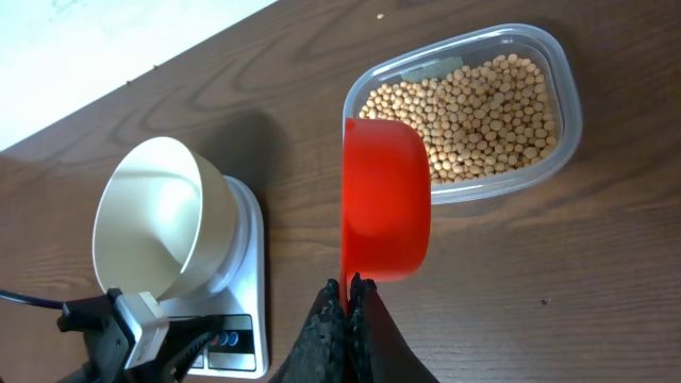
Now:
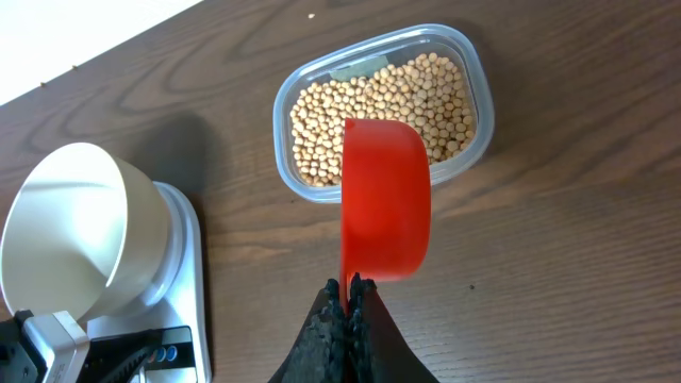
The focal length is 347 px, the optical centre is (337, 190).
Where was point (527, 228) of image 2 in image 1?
[611, 244]
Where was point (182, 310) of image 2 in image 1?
[243, 299]
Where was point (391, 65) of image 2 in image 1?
[465, 66]
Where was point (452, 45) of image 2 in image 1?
[537, 46]
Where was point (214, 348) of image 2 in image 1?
[272, 338]
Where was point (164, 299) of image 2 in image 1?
[227, 288]
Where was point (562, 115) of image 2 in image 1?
[661, 122]
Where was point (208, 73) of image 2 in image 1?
[276, 73]
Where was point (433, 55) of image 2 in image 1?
[513, 57]
